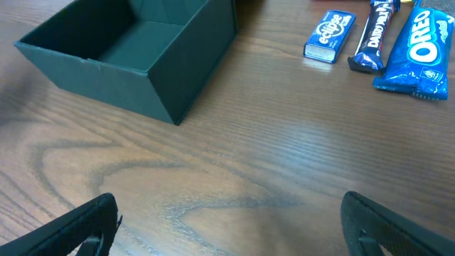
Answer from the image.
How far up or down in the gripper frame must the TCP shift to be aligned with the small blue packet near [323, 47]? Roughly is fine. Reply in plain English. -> The gripper's vertical error to the small blue packet near [323, 47], expressed in its own frame, is 2 inches up.
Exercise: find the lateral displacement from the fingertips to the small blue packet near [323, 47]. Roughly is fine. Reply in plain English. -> Lining my fingers up with the small blue packet near [323, 47] takes a sideways move of 4 inches to the right.
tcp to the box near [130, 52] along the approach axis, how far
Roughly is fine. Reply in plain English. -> Projected onto the approach axis, the distance from the fingertips to the box near [130, 52] comes to 11 inches.
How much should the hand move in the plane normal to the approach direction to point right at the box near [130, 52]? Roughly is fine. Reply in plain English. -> To center the box near [130, 52] on the tool axis, the gripper moves 6 inches to the left and 1 inch up.
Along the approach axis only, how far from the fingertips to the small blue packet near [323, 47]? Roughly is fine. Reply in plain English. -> The fingertips would come level with the small blue packet near [323, 47] after a forward move of 8 inches.
